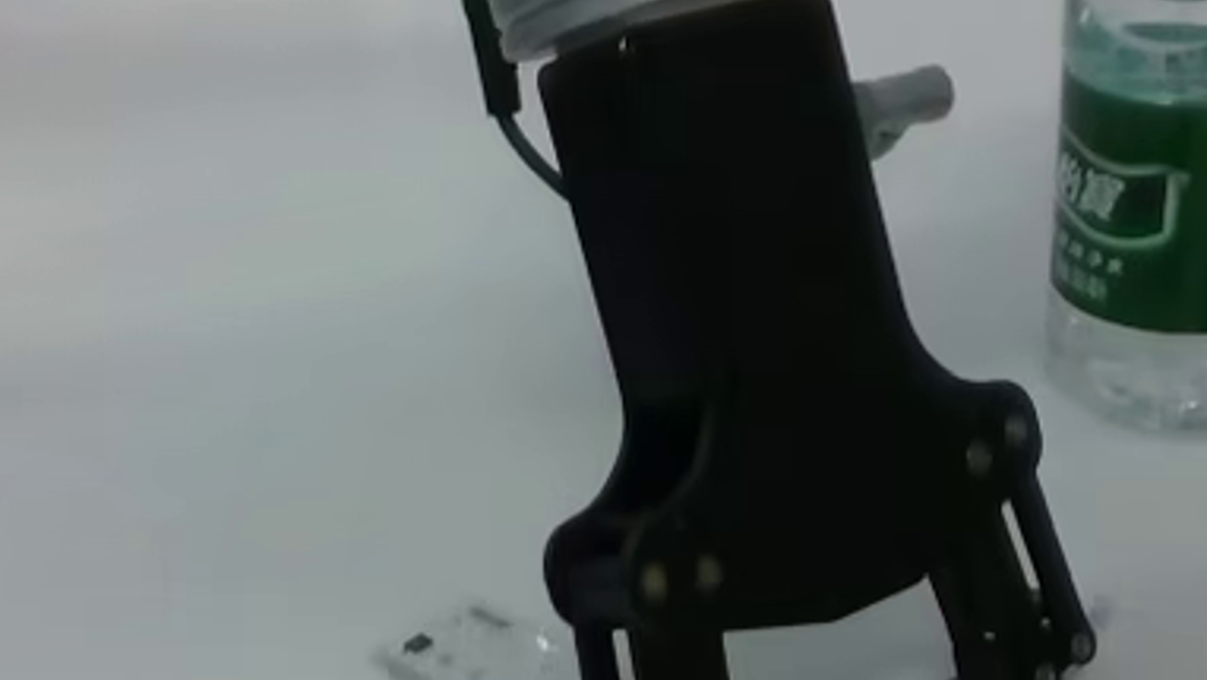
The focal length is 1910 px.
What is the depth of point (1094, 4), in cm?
40.1
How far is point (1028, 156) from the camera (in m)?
0.580
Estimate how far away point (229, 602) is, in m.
0.428
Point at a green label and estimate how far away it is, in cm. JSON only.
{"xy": [1192, 207], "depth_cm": 40.7}
